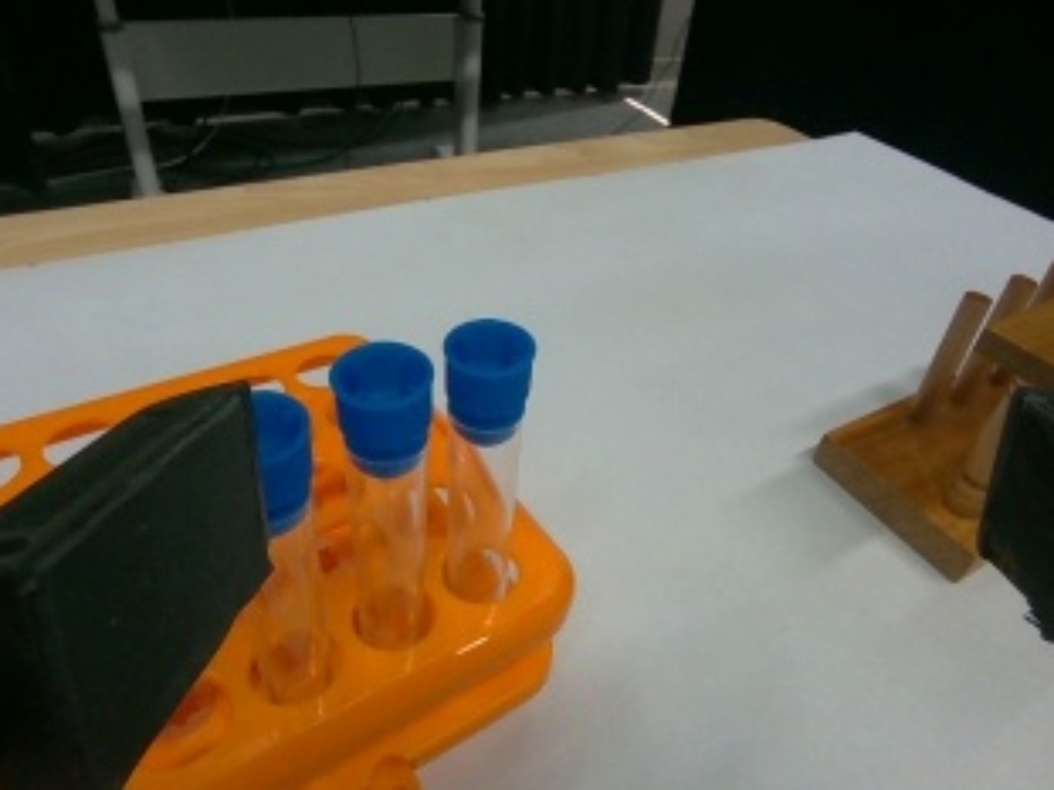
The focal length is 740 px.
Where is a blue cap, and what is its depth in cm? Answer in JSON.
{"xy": [381, 374], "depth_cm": 12.1}
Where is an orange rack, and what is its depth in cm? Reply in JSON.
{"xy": [404, 703], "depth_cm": 15.5}
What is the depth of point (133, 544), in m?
0.06
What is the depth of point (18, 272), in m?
0.33
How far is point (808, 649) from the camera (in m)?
0.22
